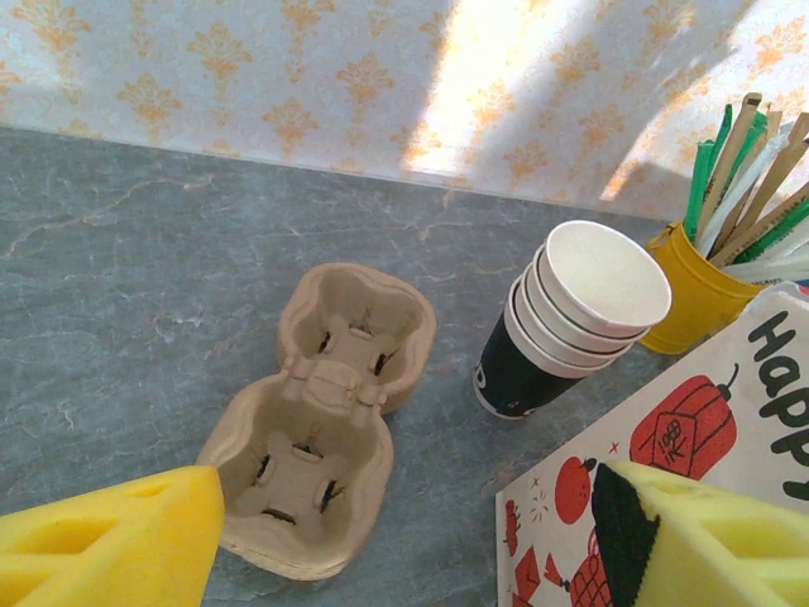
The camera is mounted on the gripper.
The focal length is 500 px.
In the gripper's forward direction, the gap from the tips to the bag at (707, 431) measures 8 cm.
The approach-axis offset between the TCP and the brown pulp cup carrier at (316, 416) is 18 cm.
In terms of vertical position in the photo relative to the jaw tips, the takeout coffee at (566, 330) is further up.
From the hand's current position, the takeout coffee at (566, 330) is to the right.
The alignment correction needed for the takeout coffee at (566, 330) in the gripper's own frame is 10 cm to the right and 8 cm down.
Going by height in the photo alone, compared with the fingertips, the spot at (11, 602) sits lower.
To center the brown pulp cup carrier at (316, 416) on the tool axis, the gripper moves 6 cm to the left and 13 cm down.
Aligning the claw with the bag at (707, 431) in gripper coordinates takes 12 cm to the right and 5 cm down.
